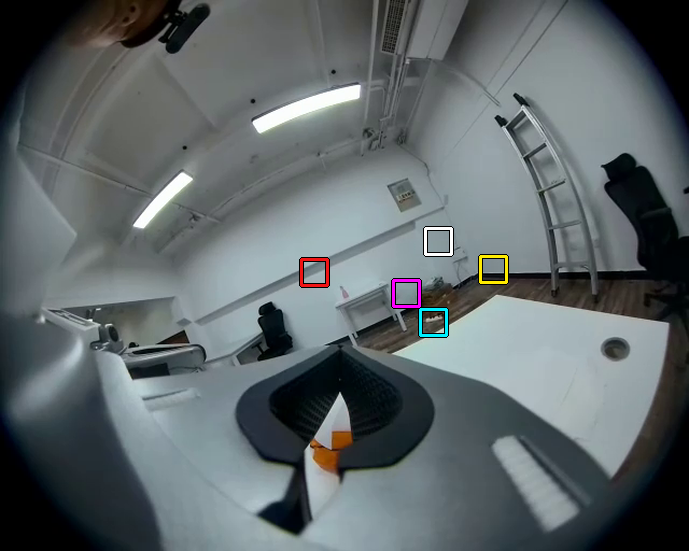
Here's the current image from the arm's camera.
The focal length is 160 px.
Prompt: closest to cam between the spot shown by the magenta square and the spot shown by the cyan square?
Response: the spot shown by the cyan square

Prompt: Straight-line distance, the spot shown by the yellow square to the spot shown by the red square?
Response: approx. 276cm

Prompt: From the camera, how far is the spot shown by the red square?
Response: approx. 254cm

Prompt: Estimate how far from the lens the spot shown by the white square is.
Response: approx. 244cm

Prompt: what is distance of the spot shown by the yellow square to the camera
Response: approx. 193cm

